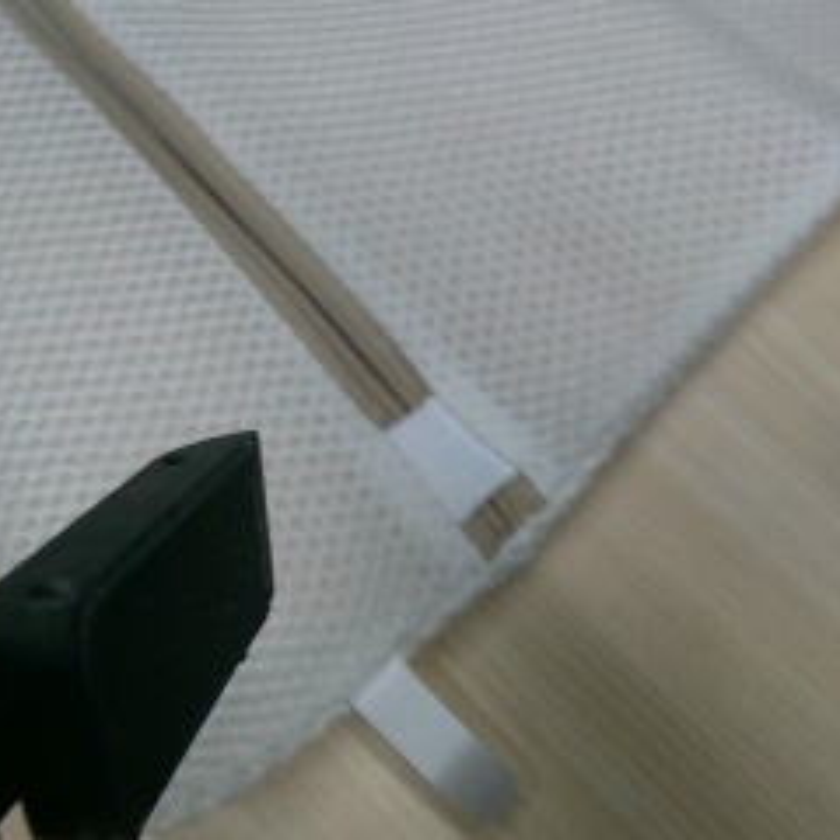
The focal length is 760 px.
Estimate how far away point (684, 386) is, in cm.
15.5
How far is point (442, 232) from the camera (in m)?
0.163
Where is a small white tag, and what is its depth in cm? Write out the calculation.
Location: (435, 764)
Endpoints: (417, 767), (461, 723)
Span in the image = √((461 - 417)² + (767 - 723)²) = 62 px
Physical span ≈ 1.1 cm
Distance = focal length × physical span / span in the image = 760 × 1.1 / 62 = 13.5 cm
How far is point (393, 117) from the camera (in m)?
0.172
